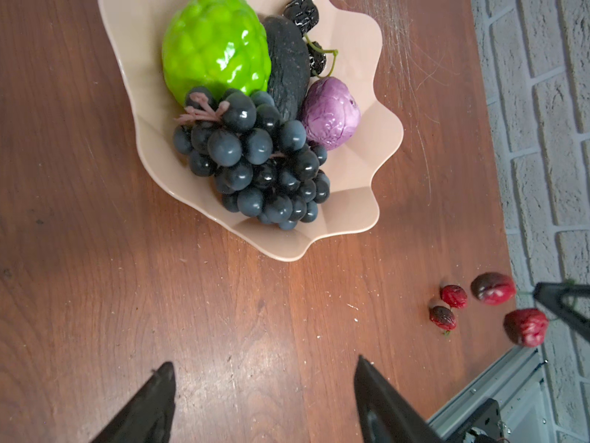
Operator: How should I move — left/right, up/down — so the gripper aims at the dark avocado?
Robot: right 2.0 cm, then up 9.6 cm
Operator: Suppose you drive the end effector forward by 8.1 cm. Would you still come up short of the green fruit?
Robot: yep
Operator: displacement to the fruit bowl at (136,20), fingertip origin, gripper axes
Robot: left 8.0 cm, then up 12.6 cm, then forward 13.3 cm
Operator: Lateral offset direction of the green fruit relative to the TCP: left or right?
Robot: left
